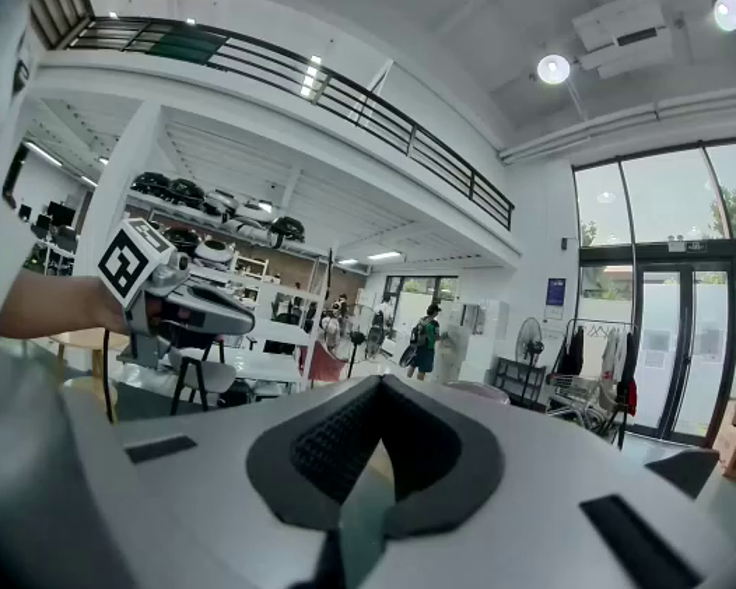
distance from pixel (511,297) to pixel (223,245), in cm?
432.8

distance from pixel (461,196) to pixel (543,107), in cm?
351.9

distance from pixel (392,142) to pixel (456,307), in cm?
320.6

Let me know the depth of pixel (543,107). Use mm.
2546

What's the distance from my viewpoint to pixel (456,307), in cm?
406.5

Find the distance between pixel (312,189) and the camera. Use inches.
115.7

